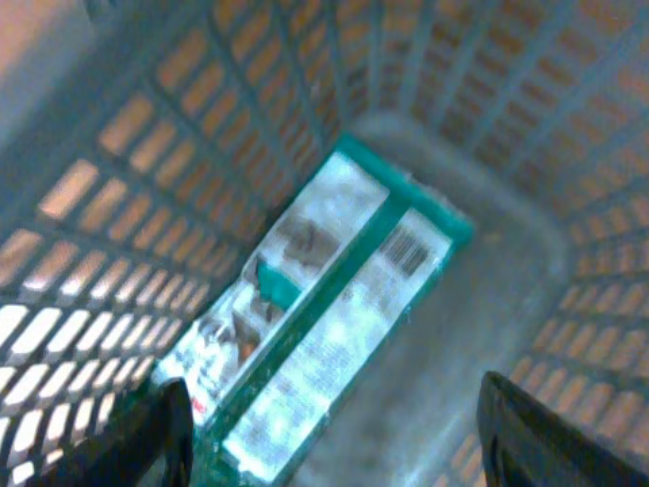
What's the depth of the surface at (441, 292) in this frame (cm)? Answer: 35.2 centimeters
What's the depth of the surface at (471, 246) in this frame (cm)? Answer: 35.7 centimeters
What's the depth of the surface at (179, 405) in this frame (cm)? Answer: 9.0 centimeters
What's the depth of the surface at (536, 307) in this frame (cm)? Answer: 34.7 centimeters
What's the depth of the surface at (465, 242) in this frame (cm)? Answer: 35.8 centimeters
What's the depth of the surface at (388, 271) in this frame (cm)? Answer: 35.5 centimeters
Find the distance between the surface at (471, 246) and the surface at (246, 277). Measure in cm. Answer: 18.5 centimeters
Checking: how far is the surface at (246, 277) from my camera right now (cm)? Answer: 35.8 centimeters
